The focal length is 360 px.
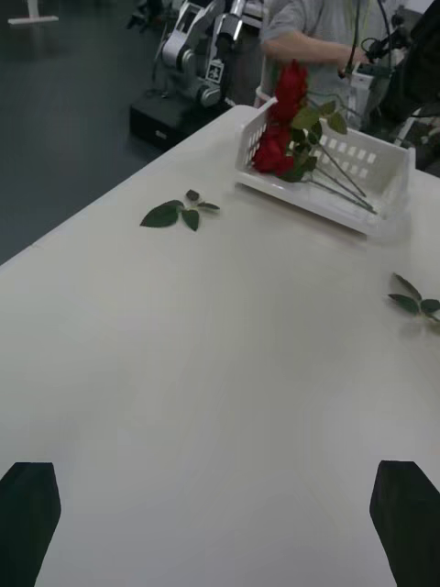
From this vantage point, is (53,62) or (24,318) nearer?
(24,318)

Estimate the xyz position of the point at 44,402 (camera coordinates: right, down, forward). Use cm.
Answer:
(-19.4, 12.2, 40.0)

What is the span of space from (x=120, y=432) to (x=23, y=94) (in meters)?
3.049

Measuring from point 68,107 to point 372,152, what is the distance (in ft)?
8.205

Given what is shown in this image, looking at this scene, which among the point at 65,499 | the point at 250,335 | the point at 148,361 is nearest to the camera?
the point at 65,499

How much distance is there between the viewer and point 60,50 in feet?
10.898

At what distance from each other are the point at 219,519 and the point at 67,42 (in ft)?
14.400

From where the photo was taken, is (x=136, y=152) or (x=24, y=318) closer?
(x=24, y=318)

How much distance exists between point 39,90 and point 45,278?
9.481 ft

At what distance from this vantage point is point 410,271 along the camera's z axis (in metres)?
0.703

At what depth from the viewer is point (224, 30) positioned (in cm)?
190.8

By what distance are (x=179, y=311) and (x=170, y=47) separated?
2.028 metres

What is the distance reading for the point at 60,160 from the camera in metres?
2.157

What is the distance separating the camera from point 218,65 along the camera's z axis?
1.951 meters

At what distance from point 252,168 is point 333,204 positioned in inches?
8.09

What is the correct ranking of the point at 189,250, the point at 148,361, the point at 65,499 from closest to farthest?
1. the point at 65,499
2. the point at 148,361
3. the point at 189,250

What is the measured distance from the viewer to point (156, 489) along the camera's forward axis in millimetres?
363

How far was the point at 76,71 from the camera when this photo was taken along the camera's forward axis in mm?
3063

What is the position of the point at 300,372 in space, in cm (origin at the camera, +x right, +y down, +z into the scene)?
(11.3, 10.8, 49.2)

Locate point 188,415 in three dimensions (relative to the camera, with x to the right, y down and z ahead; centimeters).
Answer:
(-3.5, 14.3, 42.3)

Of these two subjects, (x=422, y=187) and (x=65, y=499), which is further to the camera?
(x=422, y=187)

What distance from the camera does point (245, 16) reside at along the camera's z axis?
2.001 m

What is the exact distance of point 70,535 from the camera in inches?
12.78
